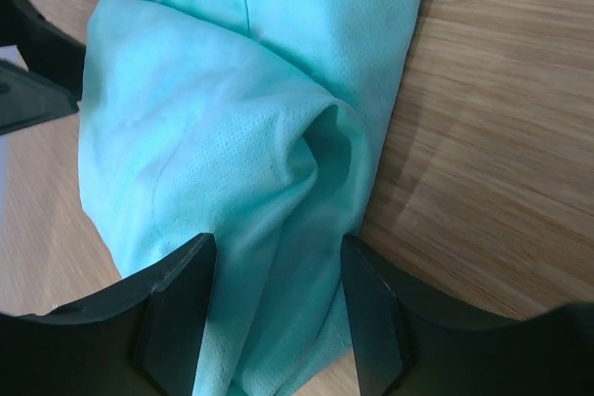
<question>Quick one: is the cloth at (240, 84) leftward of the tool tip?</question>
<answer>yes</answer>
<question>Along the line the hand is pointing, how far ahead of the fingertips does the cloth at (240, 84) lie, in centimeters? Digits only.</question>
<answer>3.9</answer>
